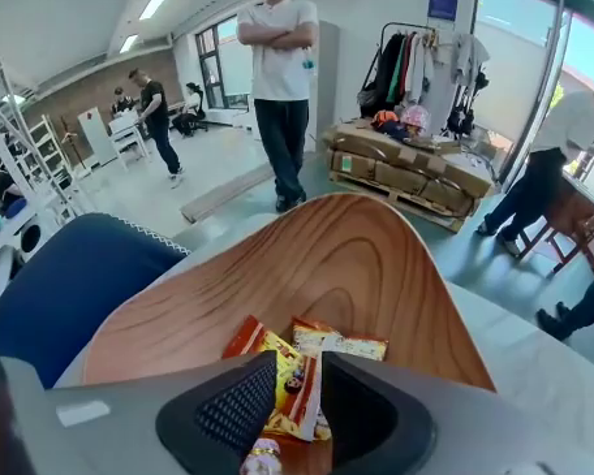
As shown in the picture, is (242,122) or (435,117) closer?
(435,117)

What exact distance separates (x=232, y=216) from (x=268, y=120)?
2.564ft

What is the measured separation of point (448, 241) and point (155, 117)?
3.24 m

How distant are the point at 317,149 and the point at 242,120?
195.9cm

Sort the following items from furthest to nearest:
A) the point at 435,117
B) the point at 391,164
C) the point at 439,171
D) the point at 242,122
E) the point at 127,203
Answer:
the point at 242,122
the point at 127,203
the point at 435,117
the point at 391,164
the point at 439,171

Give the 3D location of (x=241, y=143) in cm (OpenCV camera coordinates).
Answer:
(-97.2, -166.2, 330.3)

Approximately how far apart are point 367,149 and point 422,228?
722 millimetres

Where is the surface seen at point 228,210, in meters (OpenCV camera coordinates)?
(-0.575, -0.236, 1.625)

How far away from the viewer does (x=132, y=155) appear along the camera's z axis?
12.092 feet

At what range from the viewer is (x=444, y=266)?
1096 millimetres

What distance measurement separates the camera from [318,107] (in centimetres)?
236.0

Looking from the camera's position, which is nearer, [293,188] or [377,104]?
[293,188]

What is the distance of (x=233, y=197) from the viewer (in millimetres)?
1845

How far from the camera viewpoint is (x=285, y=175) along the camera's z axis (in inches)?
50.66

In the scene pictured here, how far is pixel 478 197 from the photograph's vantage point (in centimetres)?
106.7

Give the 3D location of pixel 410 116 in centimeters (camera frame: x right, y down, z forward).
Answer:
(90.2, -99.7, 134.6)

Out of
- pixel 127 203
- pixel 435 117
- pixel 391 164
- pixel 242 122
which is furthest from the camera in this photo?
pixel 242 122

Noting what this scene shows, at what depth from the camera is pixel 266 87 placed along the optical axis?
93.7cm

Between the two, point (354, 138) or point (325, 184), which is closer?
point (354, 138)

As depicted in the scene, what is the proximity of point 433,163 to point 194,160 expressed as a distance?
322.1 centimetres

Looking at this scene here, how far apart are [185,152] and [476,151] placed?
178.83 inches

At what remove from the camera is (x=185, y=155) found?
3185 millimetres

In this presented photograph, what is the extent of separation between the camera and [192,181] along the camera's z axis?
242.4 cm
